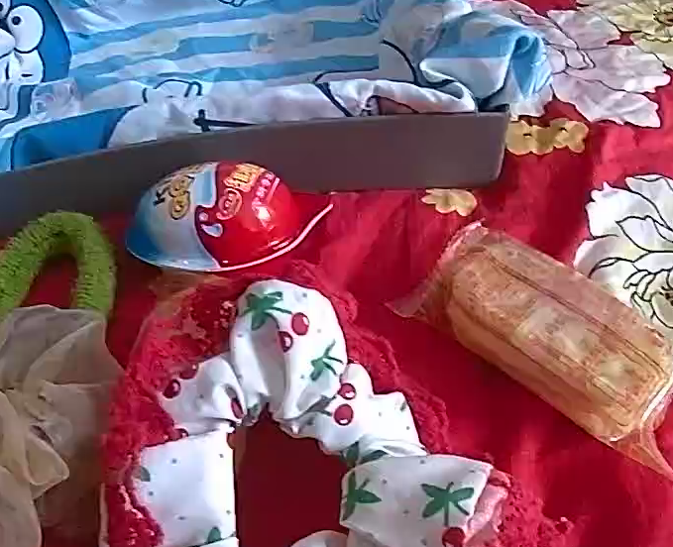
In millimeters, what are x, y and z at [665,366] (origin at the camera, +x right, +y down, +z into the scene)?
(95, 21, 157)

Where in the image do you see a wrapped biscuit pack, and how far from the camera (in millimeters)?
[562,338], 168 millimeters

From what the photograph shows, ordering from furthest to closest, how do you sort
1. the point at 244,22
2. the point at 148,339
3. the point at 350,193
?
1. the point at 244,22
2. the point at 350,193
3. the point at 148,339

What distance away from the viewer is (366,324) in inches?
7.76

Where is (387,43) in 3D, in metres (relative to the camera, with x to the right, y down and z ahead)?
(0.025, -0.111, 0.276)

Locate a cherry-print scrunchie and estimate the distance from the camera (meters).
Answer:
(299, 496), 0.159 meters

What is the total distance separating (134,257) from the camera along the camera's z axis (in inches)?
8.50

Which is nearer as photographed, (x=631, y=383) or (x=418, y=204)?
(x=631, y=383)

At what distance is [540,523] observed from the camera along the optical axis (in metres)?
0.12

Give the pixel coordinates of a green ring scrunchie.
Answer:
[47,276]

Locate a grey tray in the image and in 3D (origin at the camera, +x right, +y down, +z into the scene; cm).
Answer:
(299, 154), at (-1.3, -4.6, 22.8)

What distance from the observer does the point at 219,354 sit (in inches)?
5.64

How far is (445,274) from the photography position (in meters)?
0.20

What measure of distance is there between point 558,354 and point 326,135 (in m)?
0.11

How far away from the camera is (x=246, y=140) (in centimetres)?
22.1

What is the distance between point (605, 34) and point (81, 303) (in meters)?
0.31

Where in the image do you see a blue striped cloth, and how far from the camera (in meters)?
(191,30), 0.341 meters

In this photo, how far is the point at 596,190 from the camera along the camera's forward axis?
0.764 ft

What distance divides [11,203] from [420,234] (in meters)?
0.17

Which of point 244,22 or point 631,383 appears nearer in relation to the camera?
point 631,383

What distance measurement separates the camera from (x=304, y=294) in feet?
0.48

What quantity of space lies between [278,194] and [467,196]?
0.254 ft
